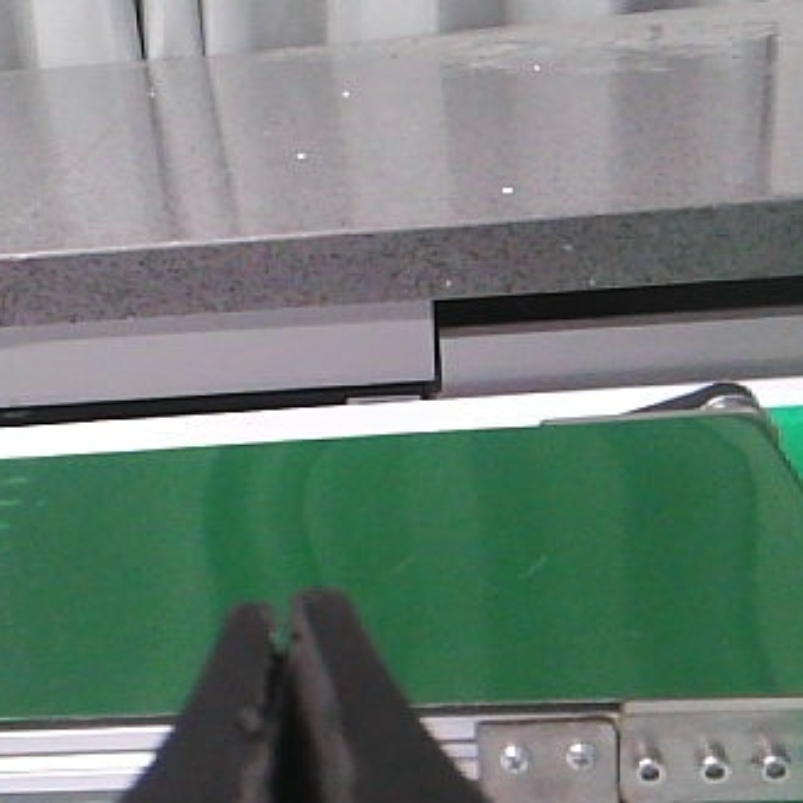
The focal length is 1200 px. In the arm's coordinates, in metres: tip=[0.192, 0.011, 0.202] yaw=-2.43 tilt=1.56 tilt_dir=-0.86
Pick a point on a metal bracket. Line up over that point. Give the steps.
Metal bracket: at (545, 770)
Spot straight below the gripper: below the picture
Gap right in the picture ≈ 0.052 m
Gap up in the picture ≈ 0.146 m
Picture right, in the arm's axes = (cos(yaw), sin(yaw)) = (cos(-2.43), sin(-2.43)) = (-0.757, -0.653)
Picture up, in the arm's axes = (-sin(yaw), cos(yaw)) = (0.653, -0.757)
Move = gap right × picture right + gap up × picture up = 0.052 × (-0.757, -0.653) + 0.146 × (0.653, -0.757) = (0.056, -0.144) m
Target = tip + move = (0.192, 0.011) + (0.056, -0.144) = (0.248, -0.133) m
Length of the move = √(0.056² + (-0.144)²) = 0.155 m
Already lined up (within 0.02 m)? 0.155 ≥ 0.02, so no
